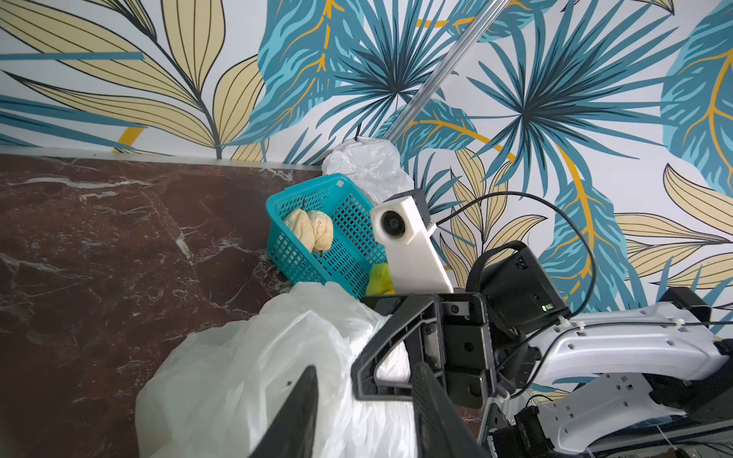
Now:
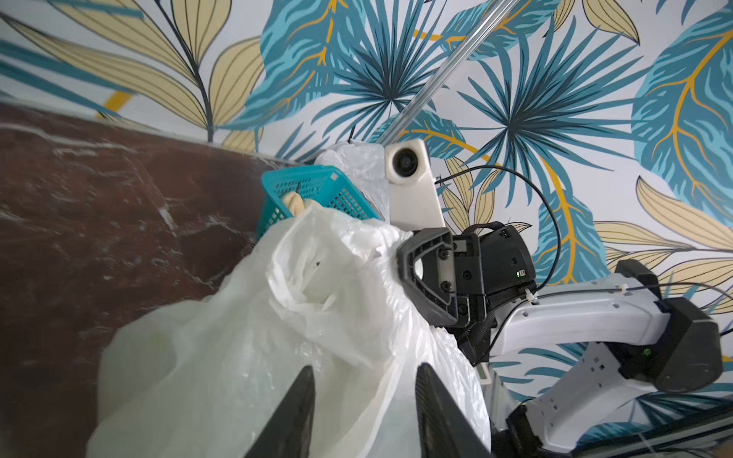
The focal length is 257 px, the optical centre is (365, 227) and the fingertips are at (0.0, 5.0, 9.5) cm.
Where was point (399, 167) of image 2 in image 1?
[387, 227]
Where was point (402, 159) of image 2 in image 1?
[390, 220]
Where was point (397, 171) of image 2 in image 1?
[386, 231]
